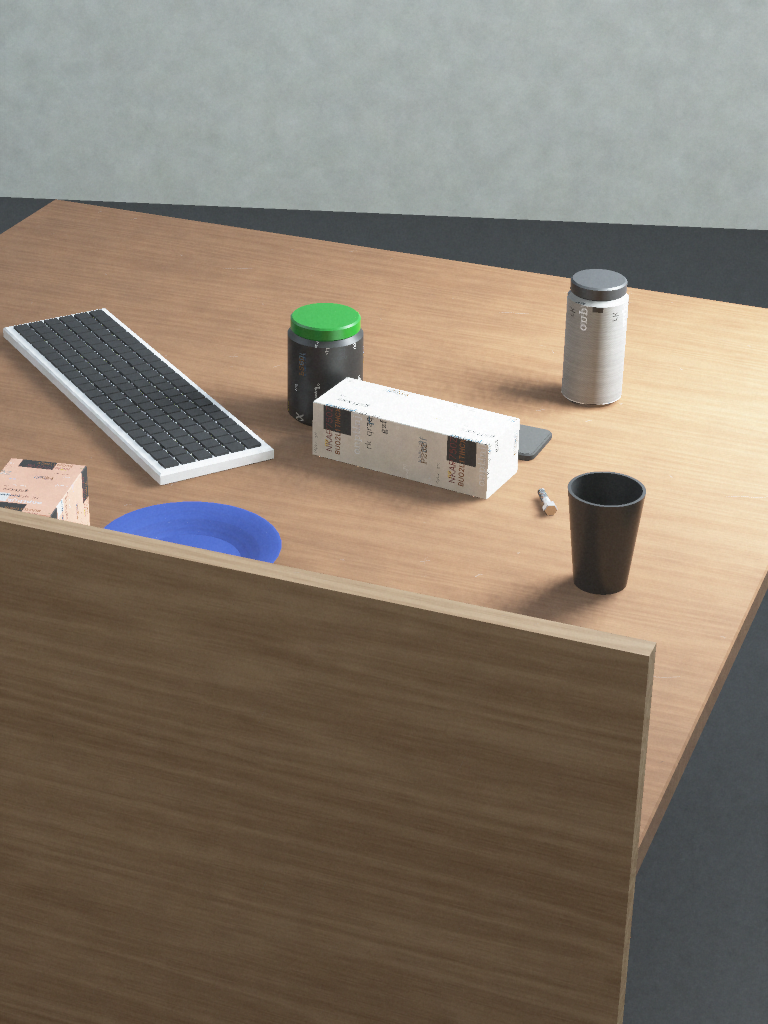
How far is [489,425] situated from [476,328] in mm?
404

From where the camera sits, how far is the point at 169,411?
2.282m

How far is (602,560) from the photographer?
1961 mm

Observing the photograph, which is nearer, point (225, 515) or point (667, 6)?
point (225, 515)

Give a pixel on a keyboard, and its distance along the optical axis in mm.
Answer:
[137, 397], 2312 mm

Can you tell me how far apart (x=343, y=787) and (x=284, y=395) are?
811mm

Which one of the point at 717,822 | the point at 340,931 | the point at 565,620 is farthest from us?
the point at 717,822

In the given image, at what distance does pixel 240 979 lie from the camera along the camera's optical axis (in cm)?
176.2

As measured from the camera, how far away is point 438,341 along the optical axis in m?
2.505

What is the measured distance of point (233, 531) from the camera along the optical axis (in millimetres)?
2061

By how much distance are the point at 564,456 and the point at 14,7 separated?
11.262 feet

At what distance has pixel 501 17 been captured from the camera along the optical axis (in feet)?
16.988

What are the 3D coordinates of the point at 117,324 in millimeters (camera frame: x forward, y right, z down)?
(2491, -312, -220)

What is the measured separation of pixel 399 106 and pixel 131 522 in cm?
341.1

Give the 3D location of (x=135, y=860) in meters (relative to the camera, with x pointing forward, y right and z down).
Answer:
(1.746, -0.204, 0.286)

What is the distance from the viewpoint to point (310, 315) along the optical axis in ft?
7.440

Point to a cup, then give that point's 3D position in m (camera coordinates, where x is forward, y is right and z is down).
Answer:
[603, 529], at (1.942, 0.200, 0.016)

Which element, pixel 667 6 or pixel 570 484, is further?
pixel 667 6

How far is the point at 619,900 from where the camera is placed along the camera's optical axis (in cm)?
158.3
